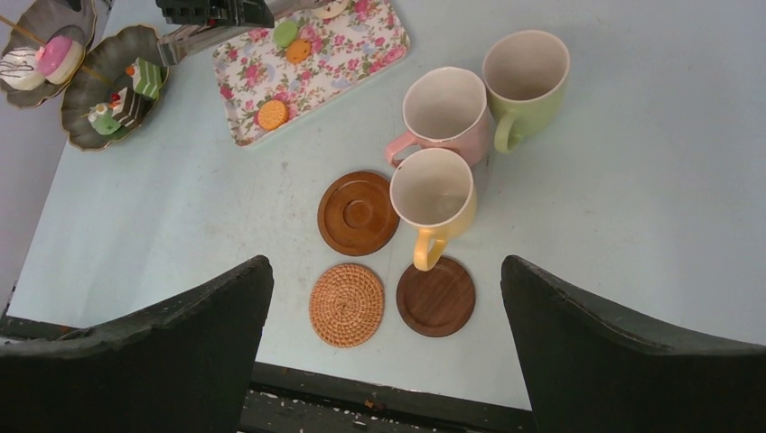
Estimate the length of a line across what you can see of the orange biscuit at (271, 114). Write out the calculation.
Physical span ~ 4.9 cm
Edge pixels: (258, 124), (285, 106)
Span in pixels = sqrt((285 - 258)**2 + (124 - 106)**2) = 32 px
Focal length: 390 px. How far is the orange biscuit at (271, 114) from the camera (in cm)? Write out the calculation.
Depth = focal length * physical span / span in pixels = 390 * 4.9 / 32 = 59.7 cm
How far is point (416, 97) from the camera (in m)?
0.401
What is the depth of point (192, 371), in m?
0.090
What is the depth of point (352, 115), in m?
0.545
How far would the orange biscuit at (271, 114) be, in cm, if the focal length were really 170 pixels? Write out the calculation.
Depth = focal length * physical span / span in pixels = 170 * 4.9 / 32 = 26.0 cm
